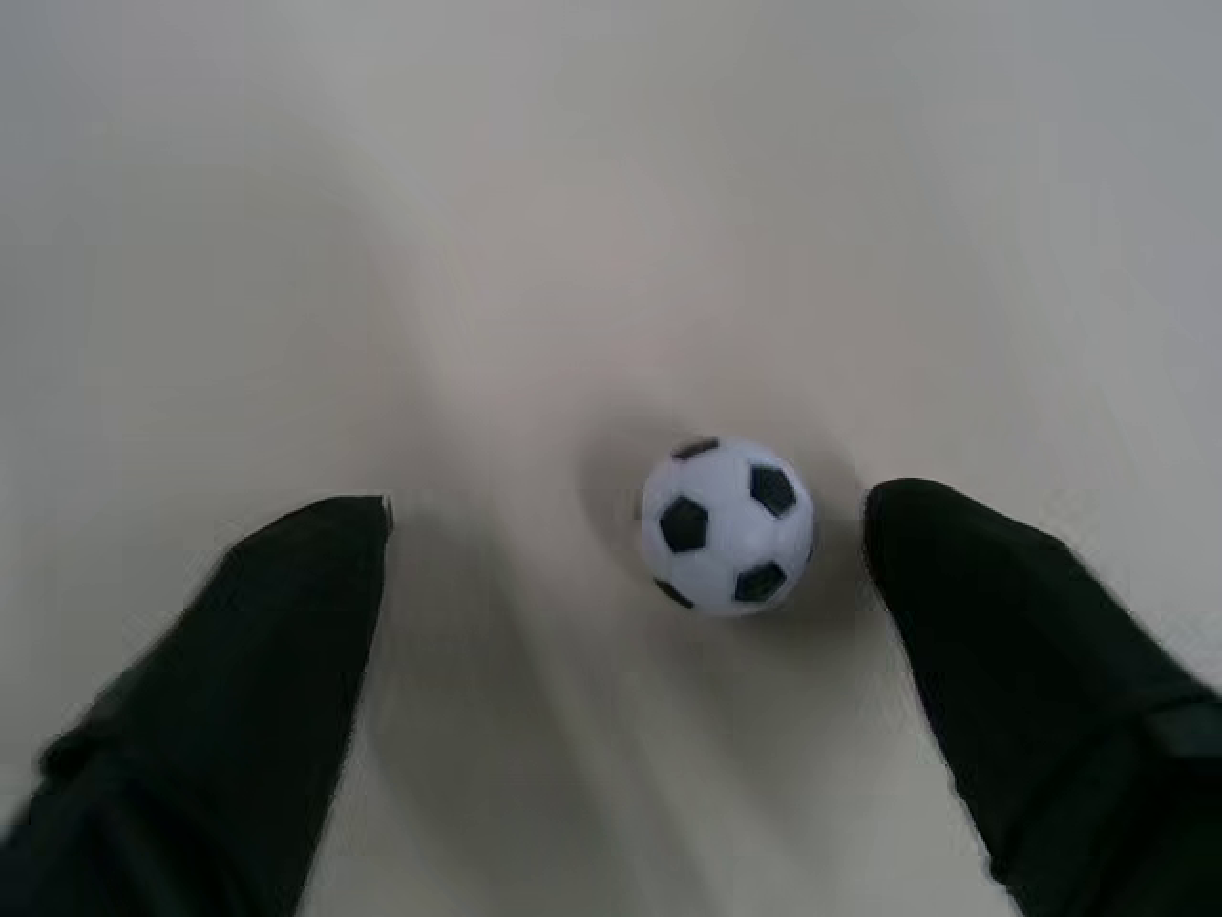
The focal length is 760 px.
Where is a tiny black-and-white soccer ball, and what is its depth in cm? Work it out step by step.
Position in the image: (726, 526)
Edge pixels: (727, 438), (727, 616)
Apparent span = 616 - 438 = 178 px
Actual span ≈ 2.2 cm
Depth = focal length * actual span / apparent span = 760 * 2.2 / 178 = 9.4 cm
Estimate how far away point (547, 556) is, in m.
0.102
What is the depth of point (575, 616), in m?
0.100
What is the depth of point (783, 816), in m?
0.093
